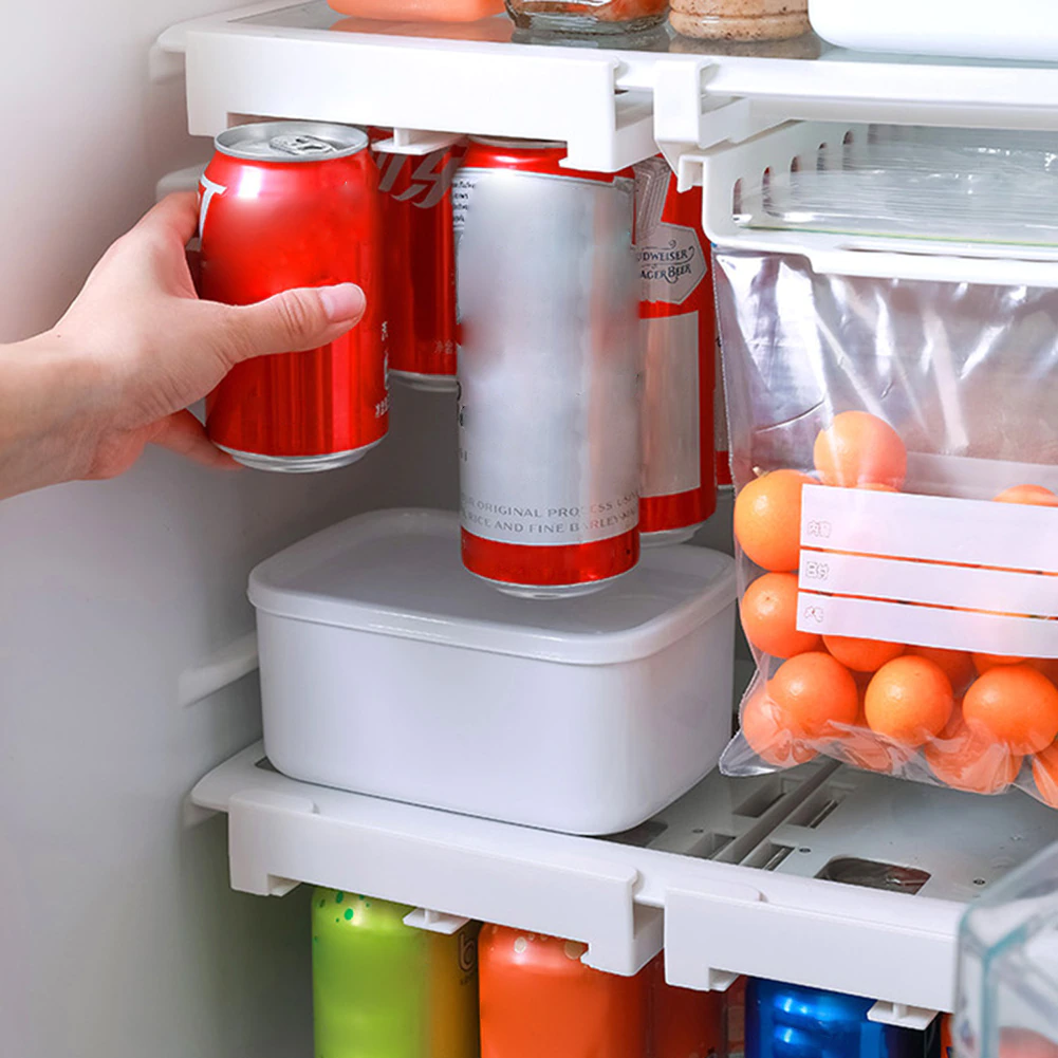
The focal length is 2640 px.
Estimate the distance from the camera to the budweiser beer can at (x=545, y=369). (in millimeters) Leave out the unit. 943
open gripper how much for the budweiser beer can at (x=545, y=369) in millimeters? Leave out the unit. 64
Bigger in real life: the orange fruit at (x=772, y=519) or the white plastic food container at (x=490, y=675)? white plastic food container
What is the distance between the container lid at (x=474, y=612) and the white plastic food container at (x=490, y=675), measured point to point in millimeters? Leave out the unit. 42
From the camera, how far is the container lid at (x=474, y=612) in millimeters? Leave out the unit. 1061
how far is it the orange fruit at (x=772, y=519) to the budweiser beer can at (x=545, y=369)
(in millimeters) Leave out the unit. 99
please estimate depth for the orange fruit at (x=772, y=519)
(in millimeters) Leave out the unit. 915
